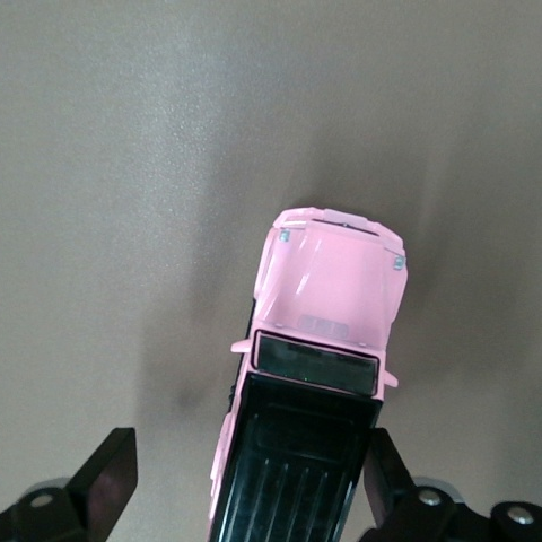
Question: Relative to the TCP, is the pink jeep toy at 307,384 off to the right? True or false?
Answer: true

